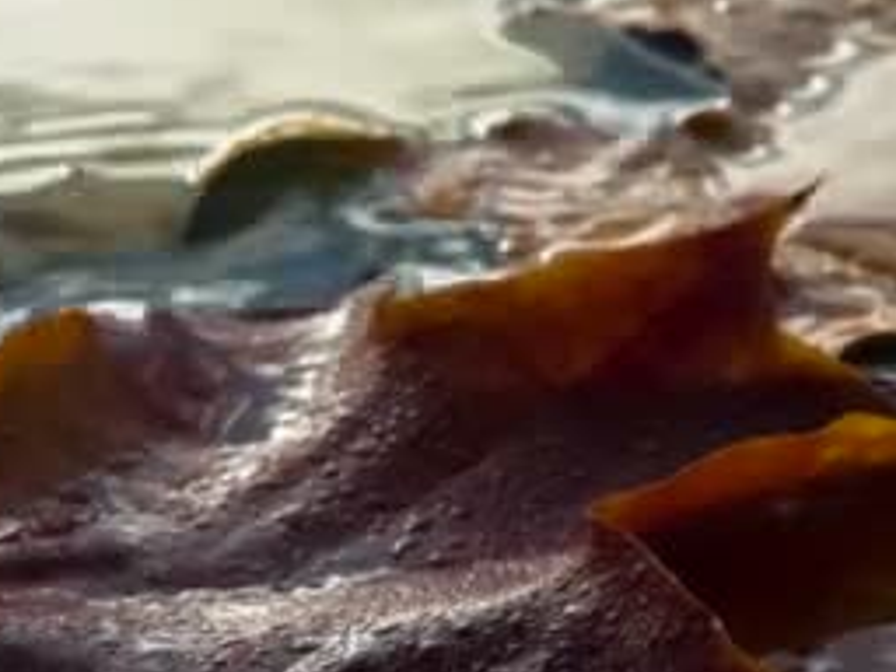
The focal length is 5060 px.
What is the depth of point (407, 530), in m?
0.486
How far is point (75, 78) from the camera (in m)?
0.617
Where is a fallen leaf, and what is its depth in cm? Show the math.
Position in the image: (285, 169)
Opposite edges: (190, 204), (393, 131)
Size in pixels = √((393 − 190)² + (204 − 131)²) = 216 px
True size ≈ 2.5 cm
Distance = focal length × true size / size in pixels = 5060 × 2.5 / 216 = 58.6 cm
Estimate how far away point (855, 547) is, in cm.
50.1
